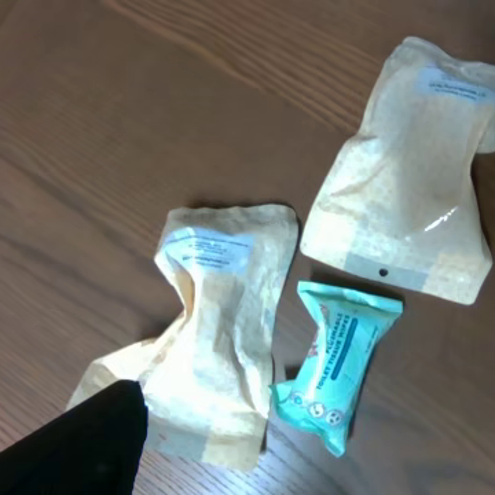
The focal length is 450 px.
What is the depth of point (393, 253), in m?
0.36
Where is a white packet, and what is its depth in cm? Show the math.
Location: (392, 224)
Edge pixels: (383, 280), (471, 62)
Size in pixels = sqrt((471 - 383)**2 + (280 - 62)**2) = 235 px
Physical size ~ 20.2 cm
Depth = focal length * physical size / size in pixels = 450 * 20.2 / 235 = 38.7 cm
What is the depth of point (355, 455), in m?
0.37
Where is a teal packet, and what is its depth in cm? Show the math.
Location: (355, 315)
Edge pixels: (297, 426), (353, 290)
Size in pixels = sqrt((353 - 297)**2 + (426 - 290)**2) = 147 px
Physical size ~ 11.7 cm
Depth = focal length * physical size / size in pixels = 450 * 11.7 / 147 = 35.8 cm
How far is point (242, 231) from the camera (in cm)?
36.8
